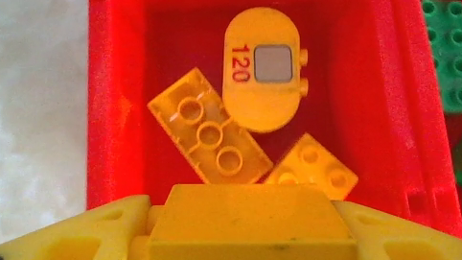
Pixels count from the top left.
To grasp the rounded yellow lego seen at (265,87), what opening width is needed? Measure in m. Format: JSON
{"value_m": 0.038}
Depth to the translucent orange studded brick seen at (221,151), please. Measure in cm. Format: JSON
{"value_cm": 18.7}
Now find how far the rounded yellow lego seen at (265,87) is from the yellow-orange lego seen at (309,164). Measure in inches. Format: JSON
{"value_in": 1.7}
